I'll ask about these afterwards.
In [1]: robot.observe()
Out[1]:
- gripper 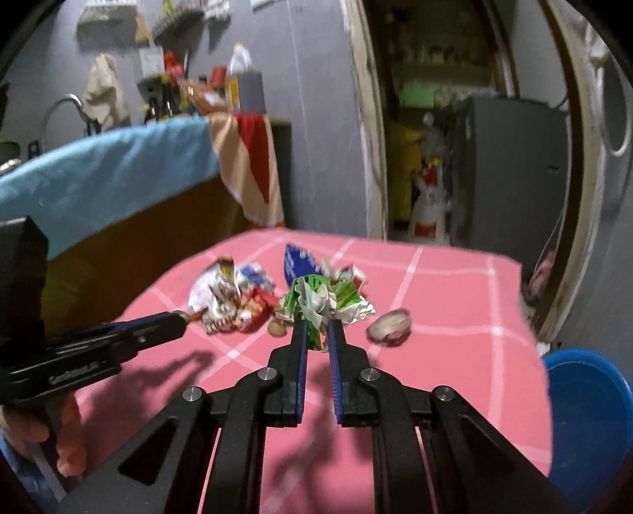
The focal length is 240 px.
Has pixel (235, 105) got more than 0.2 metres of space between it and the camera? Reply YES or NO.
YES.
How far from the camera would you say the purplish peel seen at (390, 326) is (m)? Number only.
0.192
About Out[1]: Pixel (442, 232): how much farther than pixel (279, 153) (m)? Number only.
0.741
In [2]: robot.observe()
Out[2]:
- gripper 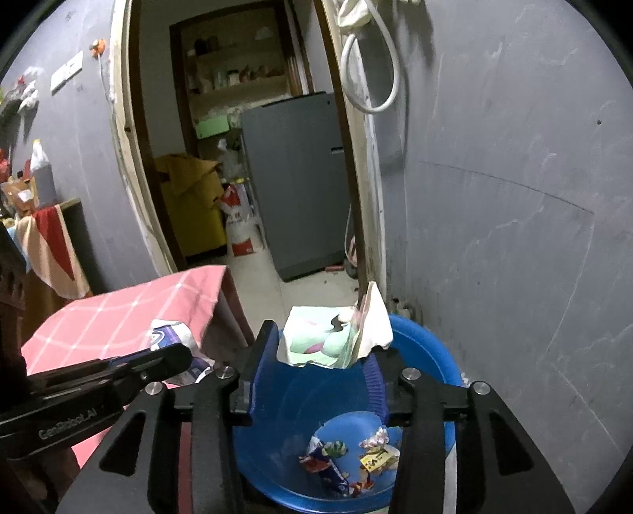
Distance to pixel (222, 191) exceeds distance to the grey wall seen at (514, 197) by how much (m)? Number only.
1.161
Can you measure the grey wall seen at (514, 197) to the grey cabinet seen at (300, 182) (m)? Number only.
0.857
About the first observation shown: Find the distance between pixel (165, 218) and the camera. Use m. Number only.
0.342
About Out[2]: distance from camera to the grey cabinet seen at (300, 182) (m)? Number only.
1.033
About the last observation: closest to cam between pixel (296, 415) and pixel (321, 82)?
pixel (296, 415)
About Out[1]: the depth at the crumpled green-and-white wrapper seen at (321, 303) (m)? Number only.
0.123
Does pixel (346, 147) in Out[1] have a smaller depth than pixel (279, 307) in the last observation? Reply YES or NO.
YES.
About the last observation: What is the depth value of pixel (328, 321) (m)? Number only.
0.128
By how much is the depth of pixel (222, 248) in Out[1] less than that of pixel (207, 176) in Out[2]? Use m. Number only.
1.051
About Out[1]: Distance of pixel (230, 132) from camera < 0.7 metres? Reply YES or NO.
YES.
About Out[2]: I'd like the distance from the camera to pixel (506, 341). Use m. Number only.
0.416
